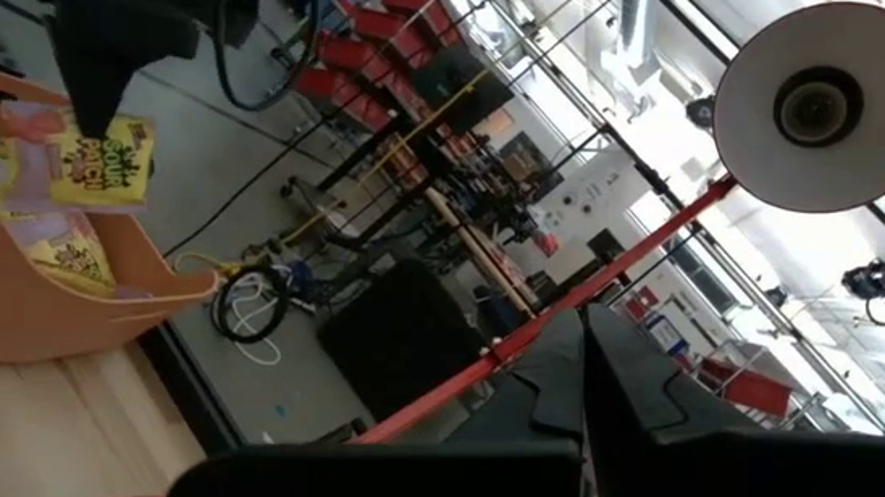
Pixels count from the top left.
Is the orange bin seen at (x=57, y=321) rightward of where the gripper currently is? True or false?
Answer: False.
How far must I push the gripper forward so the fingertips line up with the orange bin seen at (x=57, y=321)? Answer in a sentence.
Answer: The gripper's remaining advance to be level with the orange bin seen at (x=57, y=321) is 170 mm.
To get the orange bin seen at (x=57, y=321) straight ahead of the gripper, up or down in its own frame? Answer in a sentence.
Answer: In gripper coordinates, pointing straight at the orange bin seen at (x=57, y=321) requires the gripper to move down.
